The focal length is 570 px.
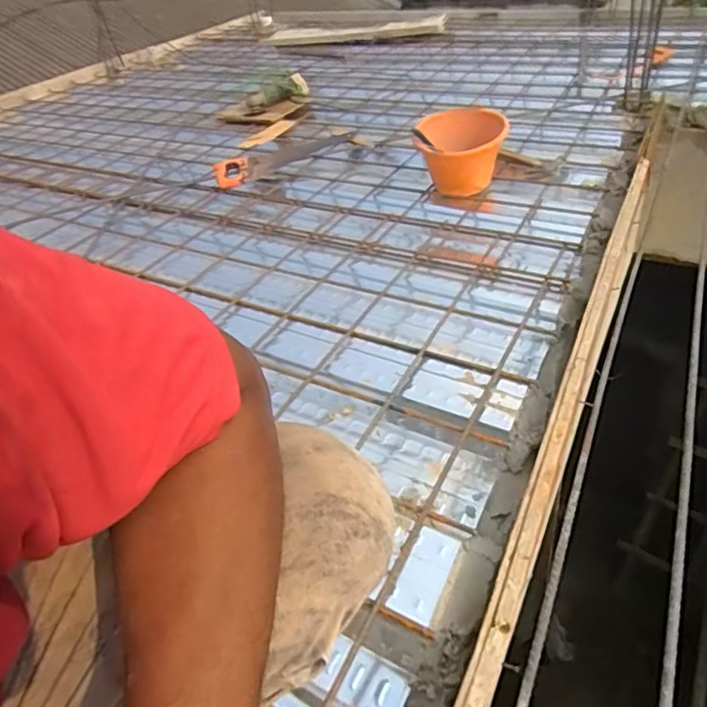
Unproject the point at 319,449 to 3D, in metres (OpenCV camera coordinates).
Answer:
(-0.022, 0.062, 0.382)

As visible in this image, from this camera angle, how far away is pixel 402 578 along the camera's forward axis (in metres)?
0.75

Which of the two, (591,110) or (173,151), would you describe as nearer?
(591,110)

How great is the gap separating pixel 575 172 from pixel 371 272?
0.73 meters

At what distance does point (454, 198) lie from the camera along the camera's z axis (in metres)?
1.52

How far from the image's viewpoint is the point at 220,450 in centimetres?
30.4

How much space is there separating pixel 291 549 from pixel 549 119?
1958 millimetres

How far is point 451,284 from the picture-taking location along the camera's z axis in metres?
1.24

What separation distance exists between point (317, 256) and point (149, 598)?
1.20 meters

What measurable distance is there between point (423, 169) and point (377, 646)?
4.464ft

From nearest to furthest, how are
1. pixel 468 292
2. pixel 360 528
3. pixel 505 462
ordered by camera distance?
pixel 360 528 < pixel 505 462 < pixel 468 292

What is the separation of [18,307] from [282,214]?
149.1 cm

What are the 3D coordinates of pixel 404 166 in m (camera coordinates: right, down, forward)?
(0.161, -0.590, 1.732)

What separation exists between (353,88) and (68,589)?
8.085ft

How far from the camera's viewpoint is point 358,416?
105.0 centimetres

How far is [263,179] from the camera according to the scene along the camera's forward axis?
5.866ft

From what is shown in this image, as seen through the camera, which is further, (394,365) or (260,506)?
(394,365)

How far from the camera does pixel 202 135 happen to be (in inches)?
87.37

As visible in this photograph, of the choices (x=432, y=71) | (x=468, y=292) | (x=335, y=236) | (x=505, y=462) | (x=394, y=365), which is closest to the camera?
(x=505, y=462)

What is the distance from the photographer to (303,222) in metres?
1.61

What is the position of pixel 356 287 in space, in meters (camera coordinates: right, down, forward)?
(0.008, -0.158, 1.334)

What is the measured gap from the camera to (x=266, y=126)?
7.228ft
